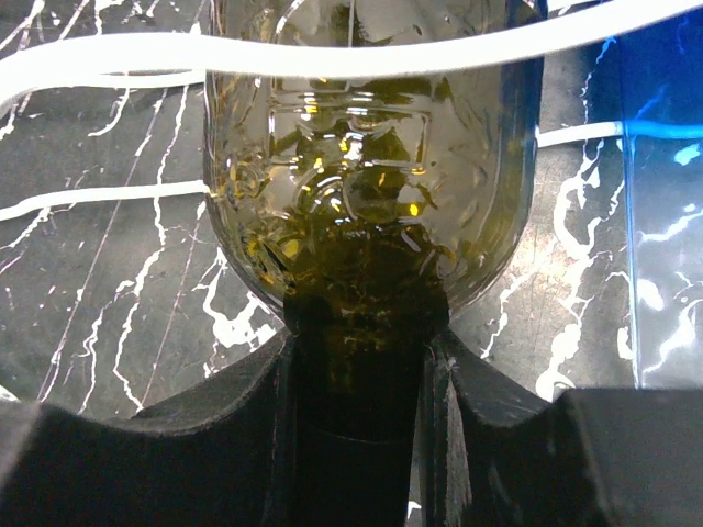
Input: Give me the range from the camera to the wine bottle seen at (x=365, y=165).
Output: 77 millimeters
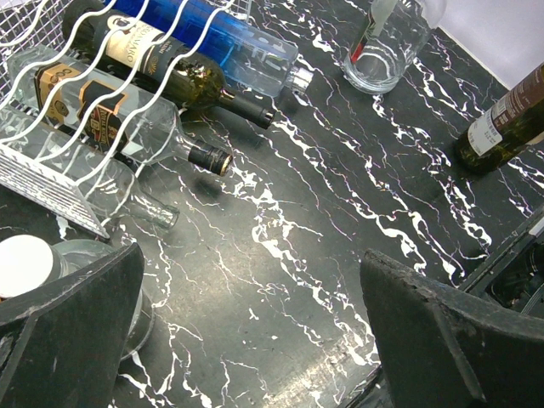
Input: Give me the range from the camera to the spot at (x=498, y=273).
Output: 500 millimeters
